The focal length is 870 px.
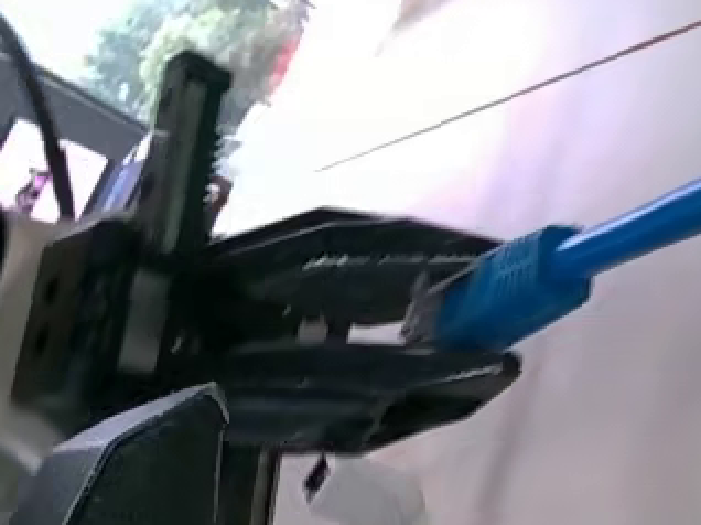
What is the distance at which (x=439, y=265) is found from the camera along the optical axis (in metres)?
0.146

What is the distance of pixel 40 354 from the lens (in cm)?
16.9

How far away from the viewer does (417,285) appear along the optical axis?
0.496 feet

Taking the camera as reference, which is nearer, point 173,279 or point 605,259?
point 605,259

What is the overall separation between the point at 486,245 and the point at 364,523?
0.490 feet

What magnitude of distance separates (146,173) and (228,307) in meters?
0.034

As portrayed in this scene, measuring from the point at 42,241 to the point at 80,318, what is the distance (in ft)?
0.071

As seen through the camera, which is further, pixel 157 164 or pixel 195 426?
pixel 157 164

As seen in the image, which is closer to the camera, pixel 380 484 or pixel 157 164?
pixel 157 164

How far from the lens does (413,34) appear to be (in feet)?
1.610

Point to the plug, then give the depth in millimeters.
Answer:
[497, 283], 130 millimeters

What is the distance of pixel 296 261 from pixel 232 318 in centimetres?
2.0

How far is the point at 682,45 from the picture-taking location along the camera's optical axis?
26.6 centimetres

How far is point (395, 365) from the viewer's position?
0.468 feet

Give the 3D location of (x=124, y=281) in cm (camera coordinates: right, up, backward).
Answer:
(-4.1, -0.4, -16.6)

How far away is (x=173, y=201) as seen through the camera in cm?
18.0

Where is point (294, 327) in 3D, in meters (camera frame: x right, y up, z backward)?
(-0.011, -0.013, -0.171)

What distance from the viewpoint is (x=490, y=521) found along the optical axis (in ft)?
0.736
